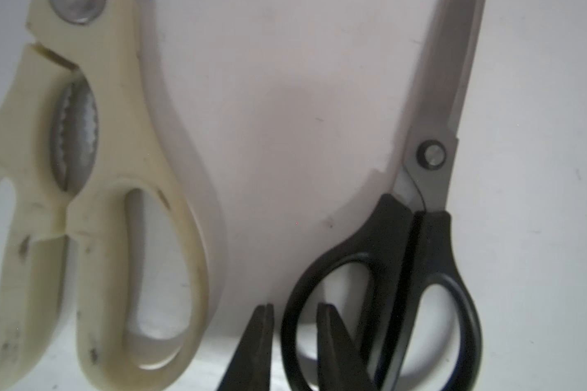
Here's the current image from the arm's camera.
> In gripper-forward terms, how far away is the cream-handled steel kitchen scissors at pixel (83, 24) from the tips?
About 0.024 m along the axis.
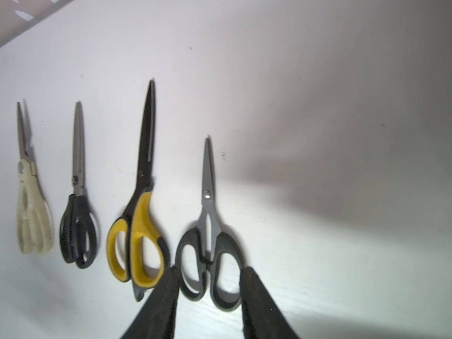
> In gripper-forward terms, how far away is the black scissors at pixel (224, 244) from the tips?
About 0.036 m along the axis.
